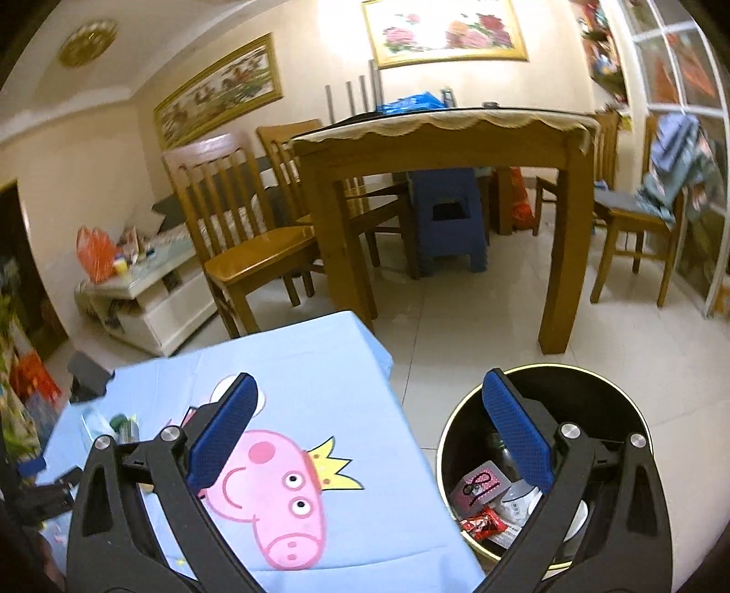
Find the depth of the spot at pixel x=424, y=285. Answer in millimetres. around 1436 mm
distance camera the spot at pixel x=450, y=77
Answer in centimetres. around 158.7 cm
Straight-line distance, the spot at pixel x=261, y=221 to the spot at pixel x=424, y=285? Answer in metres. around 0.873 m
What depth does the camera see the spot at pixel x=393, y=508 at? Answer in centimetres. around 17.0 cm
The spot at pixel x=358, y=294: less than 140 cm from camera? yes
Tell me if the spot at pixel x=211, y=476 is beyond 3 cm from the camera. yes
